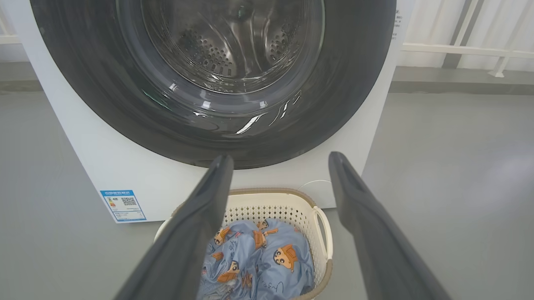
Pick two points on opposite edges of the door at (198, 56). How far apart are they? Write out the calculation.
Actual size: about 48.9 cm
Opposite edges: (51, 56), (385, 56)
Size in the image = 385 - 51 = 334 px
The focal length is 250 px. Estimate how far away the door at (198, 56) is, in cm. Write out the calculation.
Distance from the camera = focal length * actual size / size in the image = 250 * 48.9 / 334 = 36.6 cm
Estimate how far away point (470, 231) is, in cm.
65.5
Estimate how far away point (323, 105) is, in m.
0.424
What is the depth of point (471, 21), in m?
1.366
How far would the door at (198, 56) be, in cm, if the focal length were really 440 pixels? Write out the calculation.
Distance from the camera = focal length * actual size / size in the image = 440 * 48.9 / 334 = 64.4 cm
